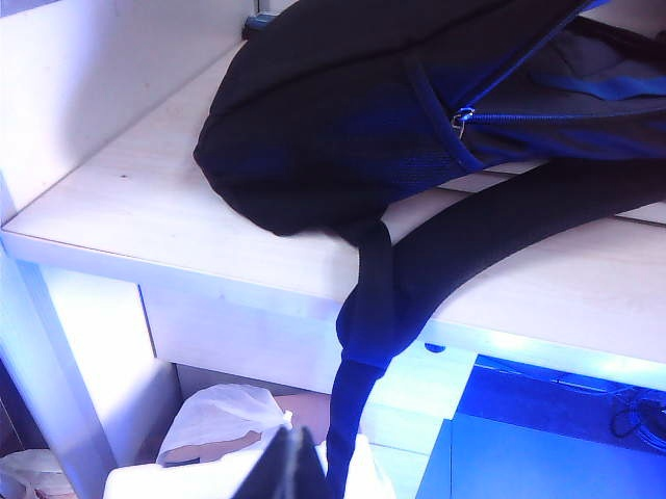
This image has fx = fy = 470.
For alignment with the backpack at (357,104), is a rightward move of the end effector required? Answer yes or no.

yes

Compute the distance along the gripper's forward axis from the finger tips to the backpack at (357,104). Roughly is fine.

Approx. 25 centimeters.

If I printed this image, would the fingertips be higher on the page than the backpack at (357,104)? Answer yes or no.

No.

